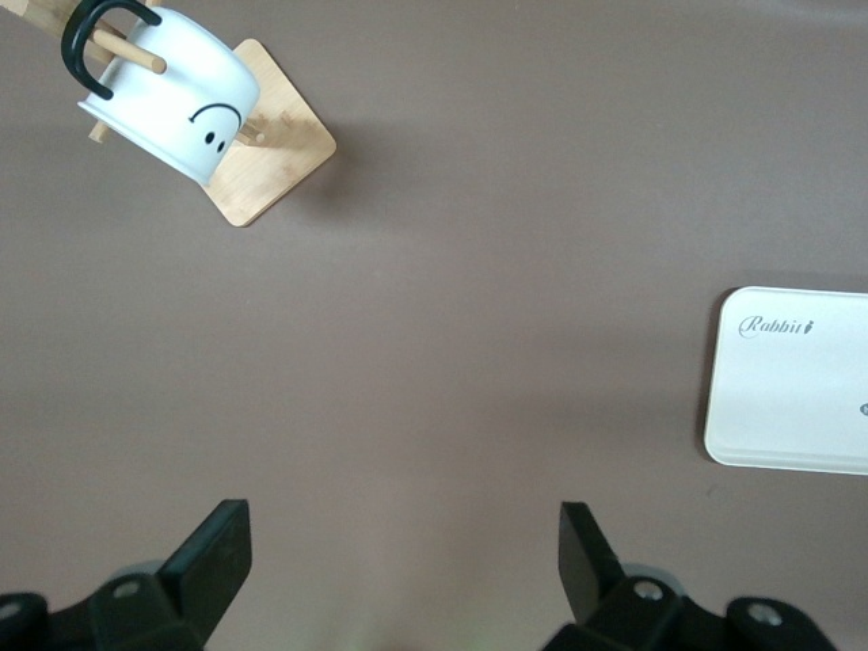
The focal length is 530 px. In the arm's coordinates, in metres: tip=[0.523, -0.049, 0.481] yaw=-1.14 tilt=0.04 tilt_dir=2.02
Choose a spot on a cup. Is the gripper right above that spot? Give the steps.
Cup: pixel (185, 114)
Going straight down, the gripper lands at: (445, 346)
Gap right in the image ~ -0.161 m
Gap up in the image ~ 0.192 m
Image right, in the arm's axes = (cos(yaw), sin(yaw)) = (cos(-1.14), sin(-1.14)) = (0.418, -0.909)
Image up, in the arm's axes = (-sin(yaw), cos(yaw)) = (0.909, 0.418)
Move = gap right * image right + gap up * image up = -0.161 * (0.418, -0.909) + 0.192 * (0.909, 0.418) = (0.107, 0.227) m
New position = tip + move = (0.523, -0.049) + (0.107, 0.227) = (0.630, 0.178) m
Length of the move = sqrt(0.107**2 + 0.227**2) = 0.251 m
Lined up (within 0.02 m)? 0.251 >= 0.02, so no
